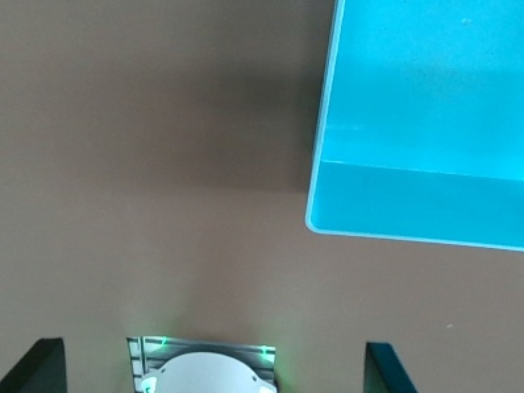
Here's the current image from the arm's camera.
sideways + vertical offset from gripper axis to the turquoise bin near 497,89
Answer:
Move 23.3 cm to the right and 9.8 cm up.
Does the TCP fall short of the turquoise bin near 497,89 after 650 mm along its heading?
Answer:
No.
